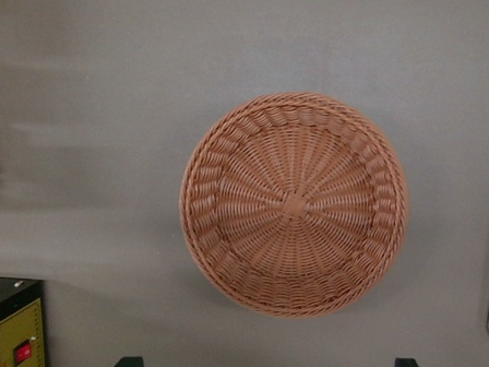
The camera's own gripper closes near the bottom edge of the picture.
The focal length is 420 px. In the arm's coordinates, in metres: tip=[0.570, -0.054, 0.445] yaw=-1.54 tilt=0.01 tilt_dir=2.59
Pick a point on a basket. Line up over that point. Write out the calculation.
Basket: pixel (295, 196)
Spot straight below the gripper: (295, 211)
Gap right in the image: about 0.000 m
Gap up in the image: about 0.022 m
Image right, in the arm's axes = (cos(yaw), sin(yaw)) = (cos(-1.54), sin(-1.54)) = (0.031, -1.000)
Image up, in the arm's axes = (-sin(yaw), cos(yaw)) = (1.000, 0.031)
Move = gap right * image right + gap up * image up = 0.000 * (0.031, -1.000) + 0.022 * (1.000, 0.031) = (0.022, 0.001) m
Target = tip + move = (0.570, -0.054) + (0.022, 0.001) = (0.592, -0.053) m
Distance to move = sqrt(0.022^2 + 0.001^2) = 0.022 m
Lined up to begin with (within 0.02 m)? 0.022 >= 0.02, so no
